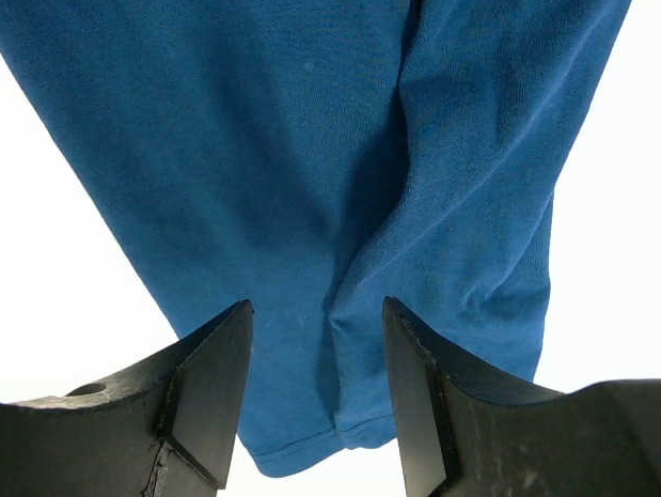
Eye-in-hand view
Question: Is the separation between the surface at column 470, row 124 and the camera under 10 inches? Write 1 for yes and 0 for no.
Answer: 1

Question: Estimate the extra distance from the camera to the surface at column 610, row 362 compared with the surface at column 80, row 218. Measure in inches.
Answer: 5.3 inches

Question: Looking at this photo, what's the depth of the surface at column 588, row 153 in inches?
Answer: 7.0 inches

